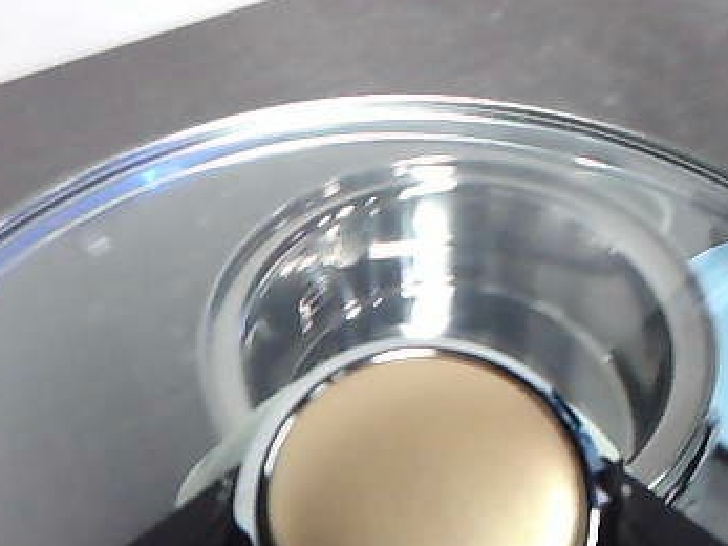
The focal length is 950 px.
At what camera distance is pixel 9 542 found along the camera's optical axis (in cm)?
52.6

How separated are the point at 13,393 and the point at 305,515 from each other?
0.526 metres

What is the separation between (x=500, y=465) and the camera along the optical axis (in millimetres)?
103

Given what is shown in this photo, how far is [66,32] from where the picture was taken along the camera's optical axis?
83.5cm

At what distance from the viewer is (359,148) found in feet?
0.653

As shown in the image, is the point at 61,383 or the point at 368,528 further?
the point at 61,383

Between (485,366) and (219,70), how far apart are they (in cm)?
74.6

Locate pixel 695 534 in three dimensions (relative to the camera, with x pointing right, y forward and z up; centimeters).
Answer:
(3.6, 10.2, -2.9)

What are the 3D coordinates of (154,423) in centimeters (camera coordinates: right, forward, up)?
(-12.2, 56.3, -8.8)

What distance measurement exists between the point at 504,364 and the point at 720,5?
82.8 cm

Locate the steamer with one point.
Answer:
(460, 288)

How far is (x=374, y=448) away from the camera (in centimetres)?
10.5

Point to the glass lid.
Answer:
[11, 364]

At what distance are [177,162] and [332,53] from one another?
0.657 meters

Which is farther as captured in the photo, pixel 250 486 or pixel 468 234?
pixel 468 234

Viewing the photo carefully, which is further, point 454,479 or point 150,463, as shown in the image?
point 150,463

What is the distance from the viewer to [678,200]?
0.194 metres

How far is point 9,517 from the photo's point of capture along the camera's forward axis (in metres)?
0.536

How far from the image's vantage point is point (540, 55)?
2.648 feet
